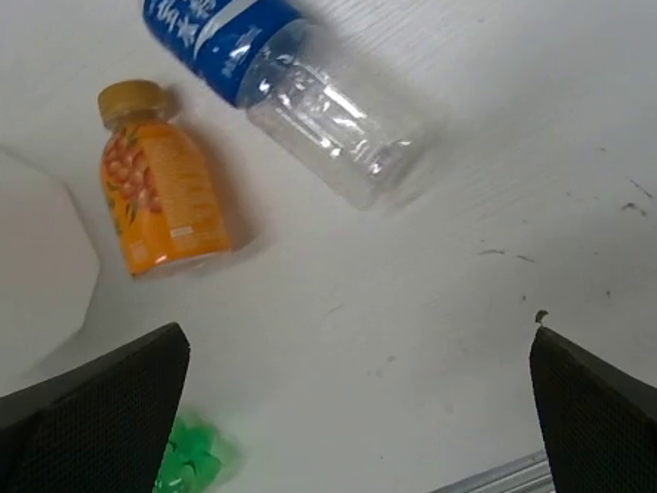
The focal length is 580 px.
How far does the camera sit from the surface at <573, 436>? about 0.108 metres
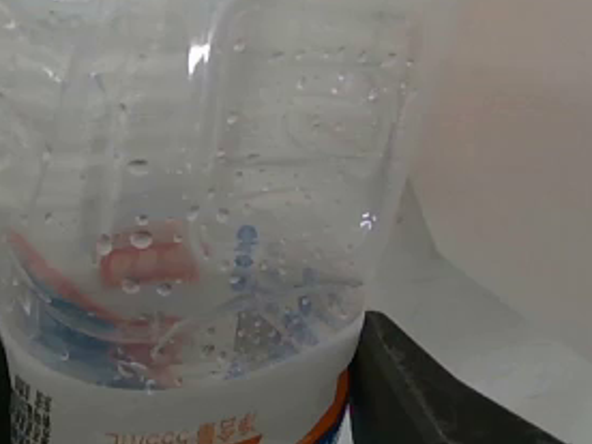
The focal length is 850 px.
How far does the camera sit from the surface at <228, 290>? about 0.126 metres
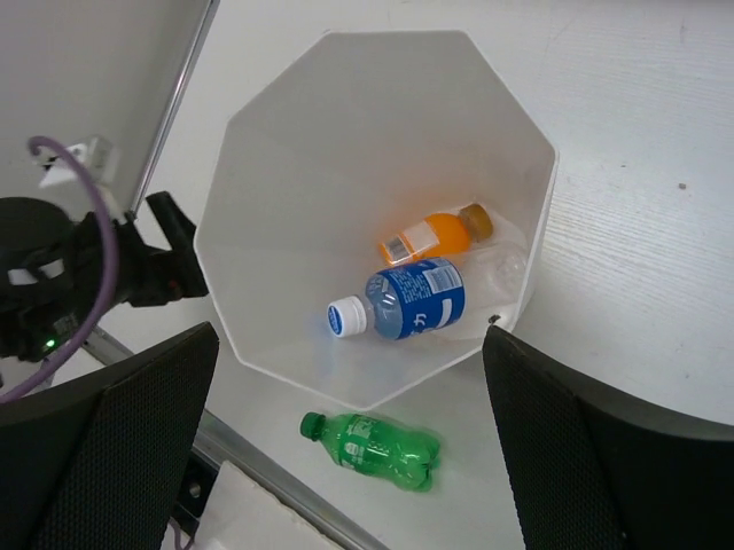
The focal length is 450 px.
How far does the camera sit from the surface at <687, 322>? about 0.414 metres
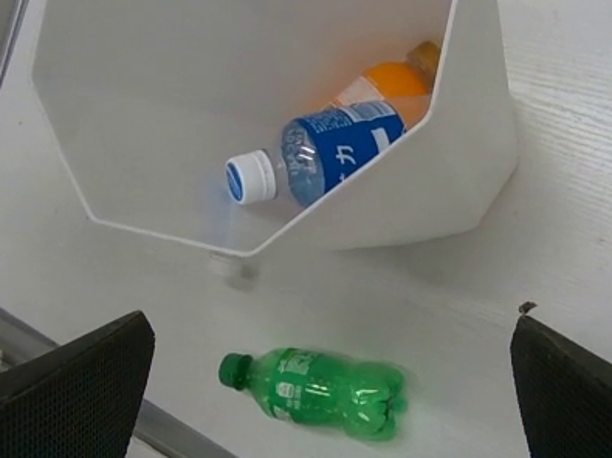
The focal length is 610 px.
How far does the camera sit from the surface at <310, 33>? about 0.435 metres
